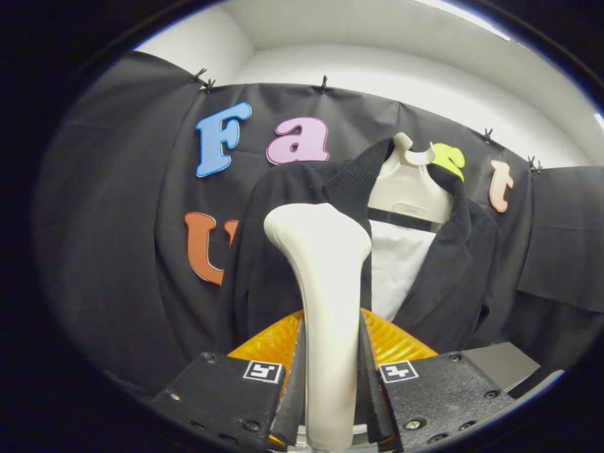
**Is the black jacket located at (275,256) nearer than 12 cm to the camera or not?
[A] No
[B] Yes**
[A] No

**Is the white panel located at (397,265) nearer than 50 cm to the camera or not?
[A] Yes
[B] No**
[A] Yes

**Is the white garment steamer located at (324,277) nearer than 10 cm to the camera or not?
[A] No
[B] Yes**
[A] No

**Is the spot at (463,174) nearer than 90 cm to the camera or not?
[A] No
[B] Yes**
[B] Yes

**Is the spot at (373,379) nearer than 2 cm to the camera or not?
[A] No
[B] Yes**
[A] No

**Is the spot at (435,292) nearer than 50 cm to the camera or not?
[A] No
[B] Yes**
[B] Yes

